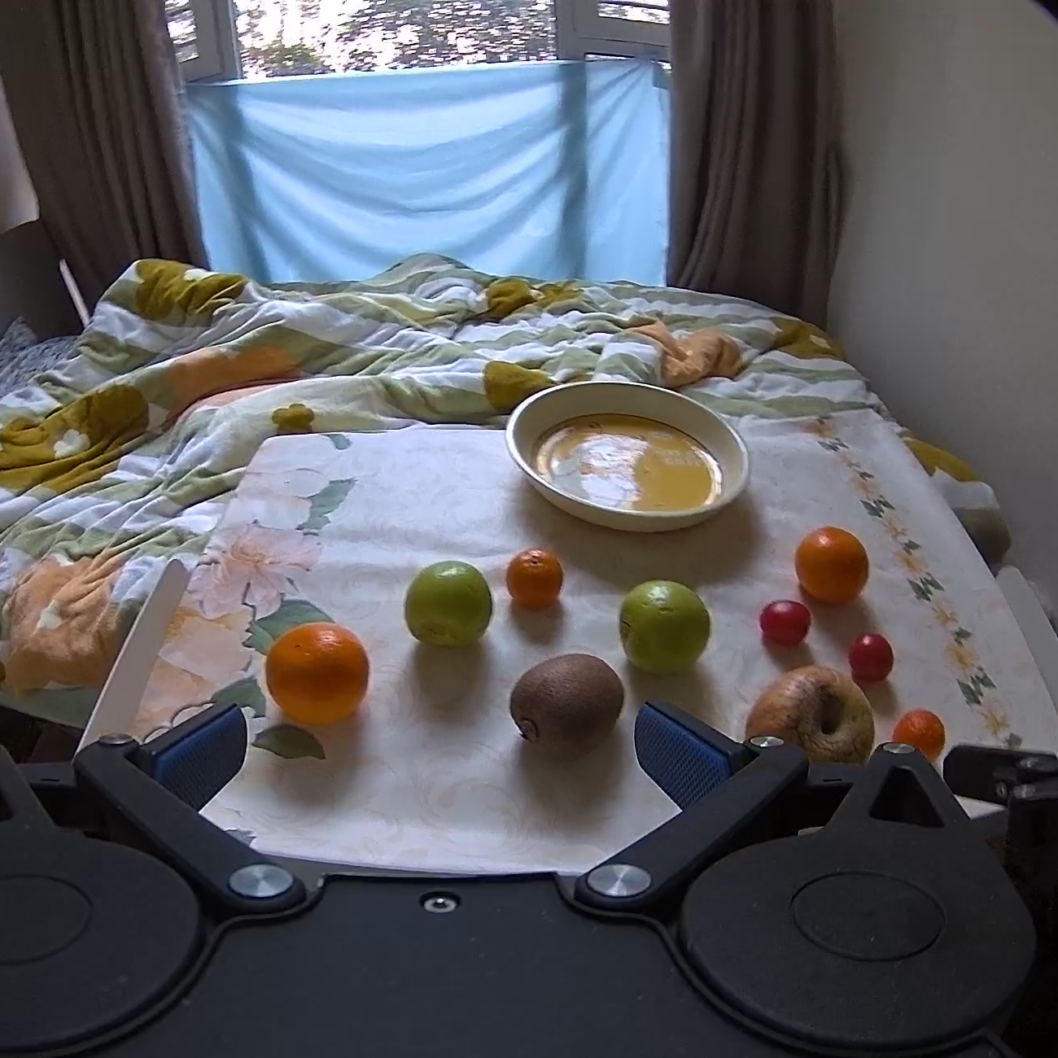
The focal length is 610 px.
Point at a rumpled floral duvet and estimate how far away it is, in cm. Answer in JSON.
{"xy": [278, 382], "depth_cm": 98.1}
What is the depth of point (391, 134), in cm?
129.2
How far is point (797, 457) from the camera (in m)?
0.483
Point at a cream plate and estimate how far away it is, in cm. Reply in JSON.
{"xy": [627, 468], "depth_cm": 47.2}
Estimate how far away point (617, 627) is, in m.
0.364
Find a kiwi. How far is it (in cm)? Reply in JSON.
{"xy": [566, 706], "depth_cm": 28.5}
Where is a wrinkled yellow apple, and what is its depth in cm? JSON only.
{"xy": [810, 714], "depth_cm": 24.3}
